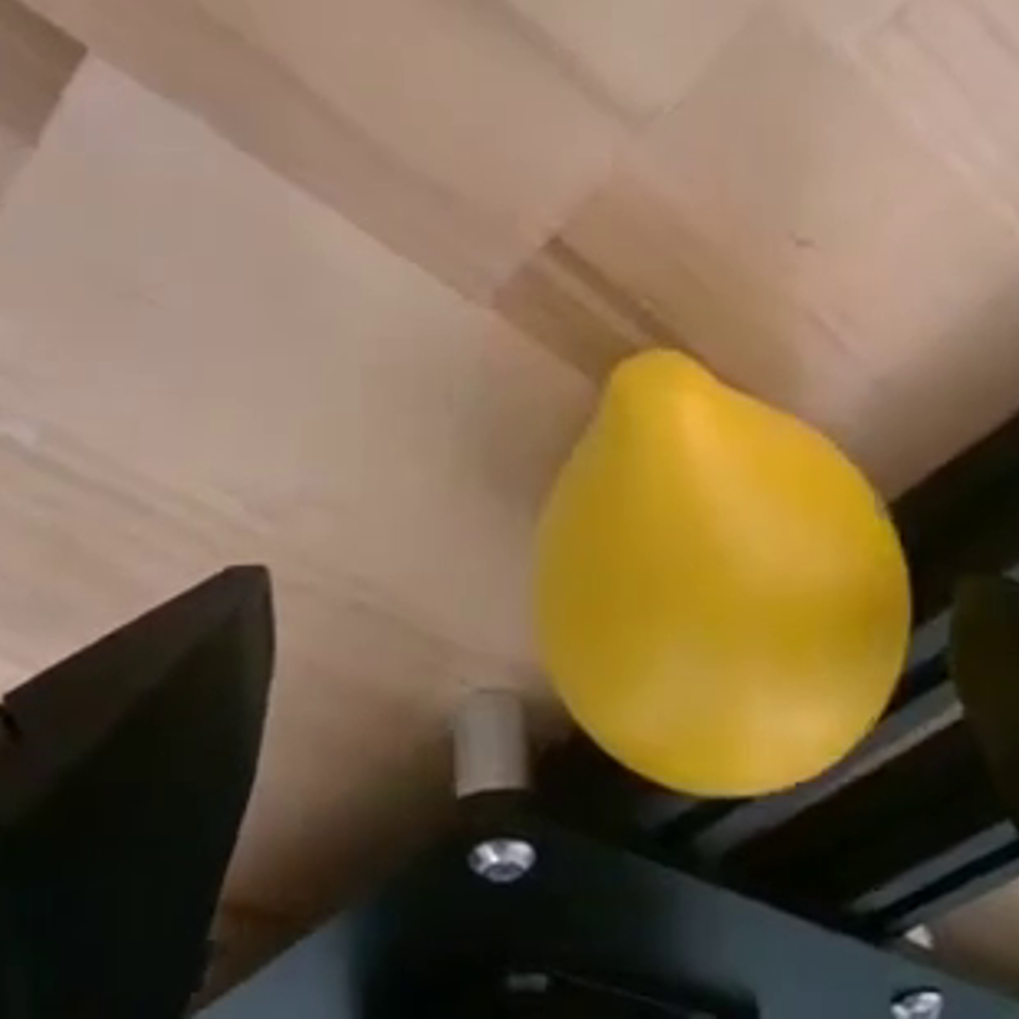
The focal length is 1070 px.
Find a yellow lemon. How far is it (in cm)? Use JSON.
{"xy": [721, 570], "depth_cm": 11.4}
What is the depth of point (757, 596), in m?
0.114
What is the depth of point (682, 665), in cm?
11.7
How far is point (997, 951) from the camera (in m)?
0.247
